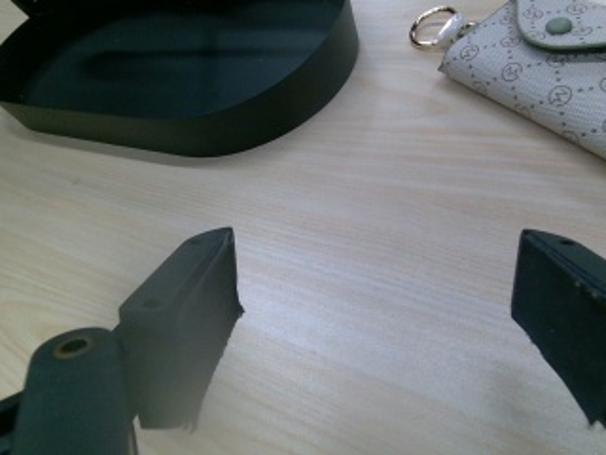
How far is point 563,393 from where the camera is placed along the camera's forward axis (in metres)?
0.120

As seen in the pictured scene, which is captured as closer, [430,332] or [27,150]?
[430,332]

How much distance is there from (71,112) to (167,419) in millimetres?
238

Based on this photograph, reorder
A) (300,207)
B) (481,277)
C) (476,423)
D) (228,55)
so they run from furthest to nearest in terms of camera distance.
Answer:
(228,55) → (300,207) → (481,277) → (476,423)

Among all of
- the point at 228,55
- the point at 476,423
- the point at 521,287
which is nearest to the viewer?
the point at 521,287

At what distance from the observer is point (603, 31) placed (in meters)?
0.156

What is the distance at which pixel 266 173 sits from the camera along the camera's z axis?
21.5 centimetres

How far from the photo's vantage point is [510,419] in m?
0.122

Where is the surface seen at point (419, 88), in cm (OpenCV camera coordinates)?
(6.2, -7.3, 21.2)

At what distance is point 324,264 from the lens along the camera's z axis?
6.85 inches

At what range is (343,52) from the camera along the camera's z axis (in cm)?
22.4

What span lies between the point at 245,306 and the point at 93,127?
6.39 inches

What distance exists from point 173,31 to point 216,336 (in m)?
0.310

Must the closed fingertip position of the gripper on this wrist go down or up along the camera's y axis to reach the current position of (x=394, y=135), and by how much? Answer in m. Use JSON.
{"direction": "up", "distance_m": 0.052}

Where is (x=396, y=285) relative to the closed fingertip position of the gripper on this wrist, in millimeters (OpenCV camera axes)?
(18, 16, 47)

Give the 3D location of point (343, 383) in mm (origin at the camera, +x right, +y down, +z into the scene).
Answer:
(15, 55, 145)

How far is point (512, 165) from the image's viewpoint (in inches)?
6.64

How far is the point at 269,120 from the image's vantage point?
216 millimetres

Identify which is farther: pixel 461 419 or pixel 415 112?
pixel 415 112

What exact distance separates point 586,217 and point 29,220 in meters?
0.290

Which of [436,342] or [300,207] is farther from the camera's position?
[300,207]

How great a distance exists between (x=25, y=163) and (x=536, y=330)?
0.323 meters

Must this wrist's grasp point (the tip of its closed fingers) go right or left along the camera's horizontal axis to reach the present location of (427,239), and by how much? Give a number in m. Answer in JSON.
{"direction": "right", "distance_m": 0.032}

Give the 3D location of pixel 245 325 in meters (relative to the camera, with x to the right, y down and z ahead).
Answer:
(-0.023, 0.040, 0.171)

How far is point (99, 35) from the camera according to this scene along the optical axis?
37.1 centimetres

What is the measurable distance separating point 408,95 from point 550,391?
152mm

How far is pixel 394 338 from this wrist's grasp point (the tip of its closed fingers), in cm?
5.2
